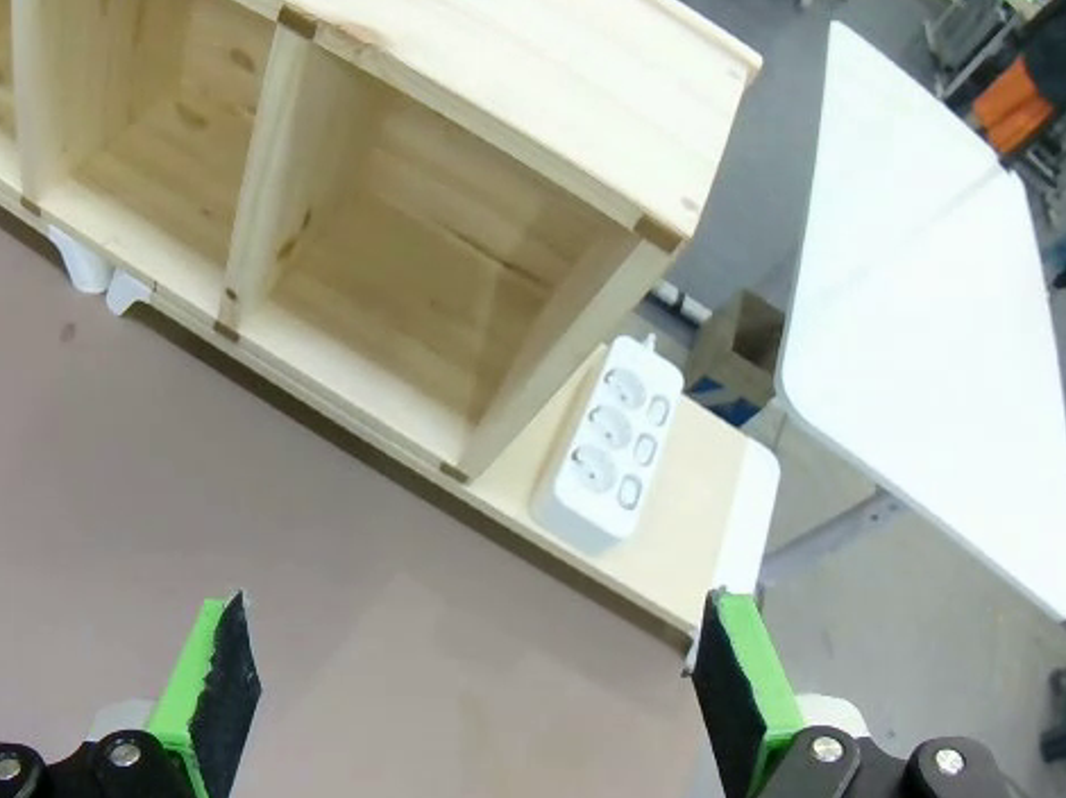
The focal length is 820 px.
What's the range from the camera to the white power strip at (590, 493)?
0.573 meters.

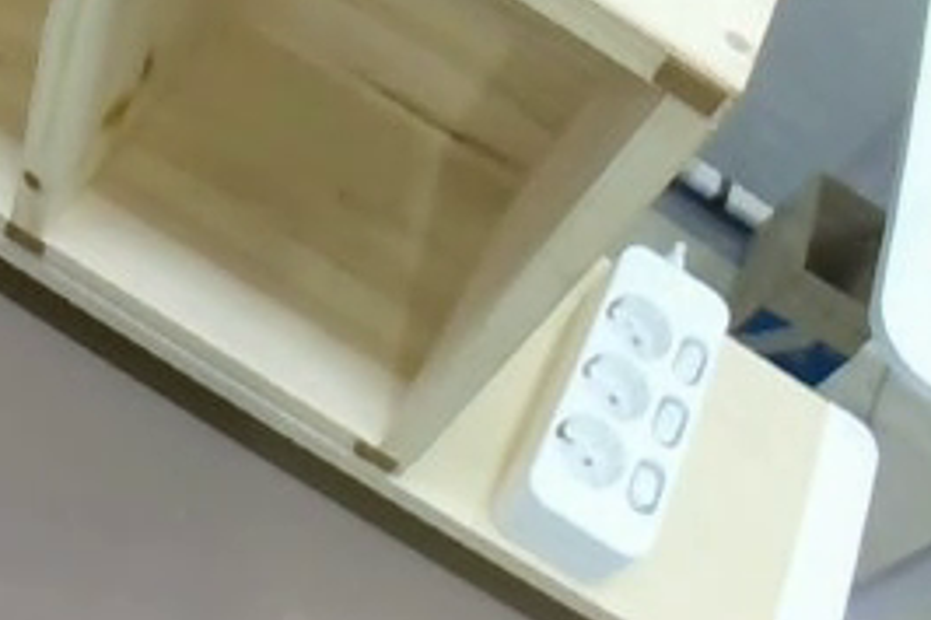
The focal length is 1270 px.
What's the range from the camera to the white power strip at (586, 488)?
0.573 meters.

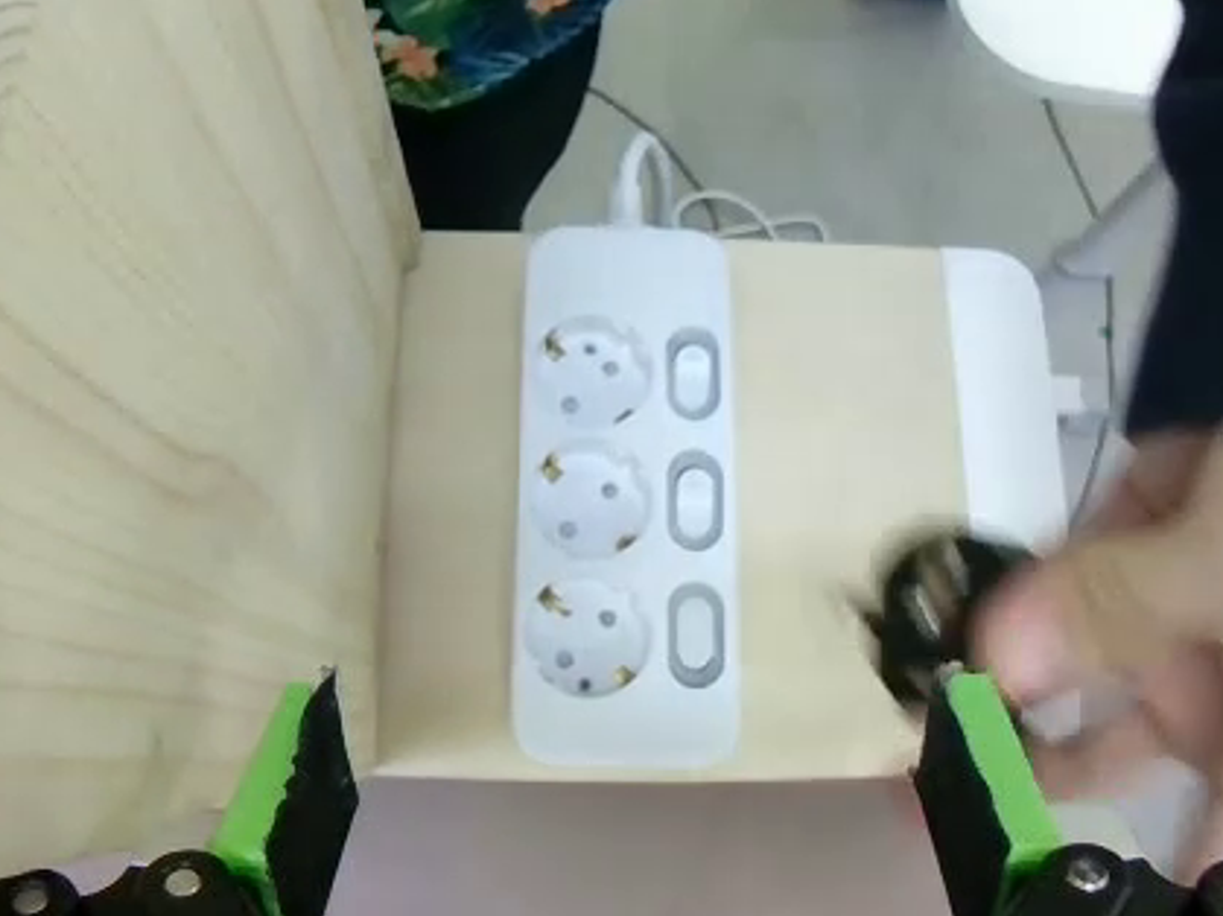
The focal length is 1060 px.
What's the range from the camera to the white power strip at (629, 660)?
0.313 meters.

